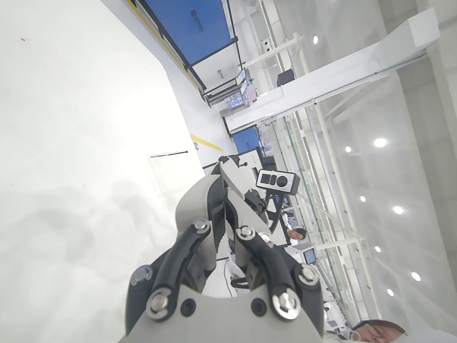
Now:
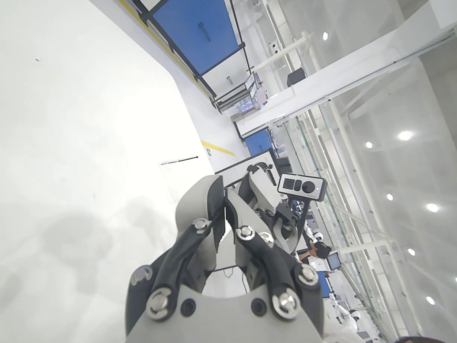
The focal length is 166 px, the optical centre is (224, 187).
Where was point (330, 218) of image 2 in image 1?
[309, 217]
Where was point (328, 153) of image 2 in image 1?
[311, 154]
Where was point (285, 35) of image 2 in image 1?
[277, 34]
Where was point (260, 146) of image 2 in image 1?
[247, 143]
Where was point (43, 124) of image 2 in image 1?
[33, 111]
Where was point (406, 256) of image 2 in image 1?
[373, 253]
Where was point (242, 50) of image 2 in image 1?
[234, 44]
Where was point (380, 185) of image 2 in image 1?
[355, 187]
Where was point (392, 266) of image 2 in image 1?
[362, 262]
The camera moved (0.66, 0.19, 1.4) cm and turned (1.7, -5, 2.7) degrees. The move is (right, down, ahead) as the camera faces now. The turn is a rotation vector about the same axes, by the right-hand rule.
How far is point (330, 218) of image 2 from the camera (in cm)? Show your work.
Match in image 1: (309, 217)
Lens distortion: small
Corrected for the turn = (309, 217) rotated by (-1.7, 5, -2.7) degrees = (330, 219)
Shift in y = 219 − 218 = 1 px, too small to triangulate
Depth ≈ 474.0 cm
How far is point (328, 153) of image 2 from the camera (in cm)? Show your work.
Match in image 1: (311, 154)
Lens distortion: small
Corrected for the turn = (311, 154) rotated by (-1.7, 5, -2.7) degrees = (328, 153)
Shift in x = 328 − 328 = 0 px, too small to triangulate
Depth ≈ 453.4 cm
